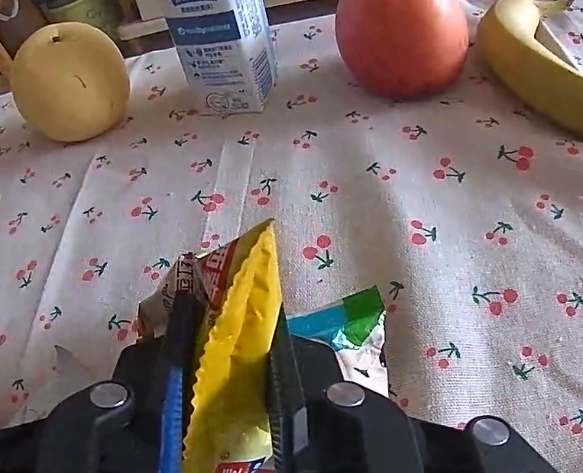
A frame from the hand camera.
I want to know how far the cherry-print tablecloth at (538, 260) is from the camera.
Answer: 17.4 centimetres
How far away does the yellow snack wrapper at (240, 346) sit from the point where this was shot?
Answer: 9.8 centimetres
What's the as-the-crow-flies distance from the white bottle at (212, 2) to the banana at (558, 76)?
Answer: 18.2 centimetres
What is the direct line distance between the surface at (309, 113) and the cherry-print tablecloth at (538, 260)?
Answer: 15.0 centimetres
